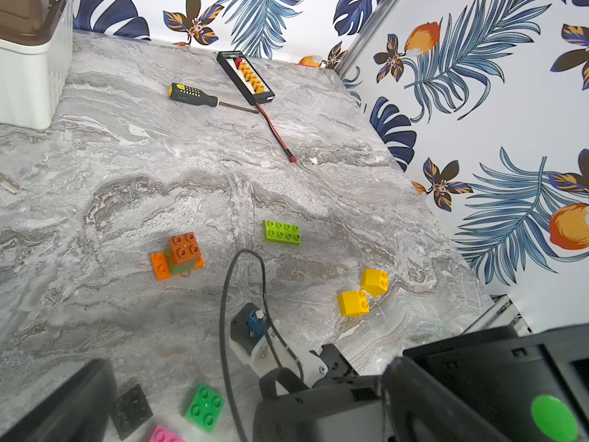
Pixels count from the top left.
wrist view, fingers at the green square brick at (206,404), up or down? Answer: Down.
Forward gap along the tool axis between gripper tips and the green square brick at (206,404), in cm? Answer: 12.7 cm.
How far left/right must the TCP travel to sit in line with the green square brick at (206,404), in cm? Answer: 4.7 cm left.
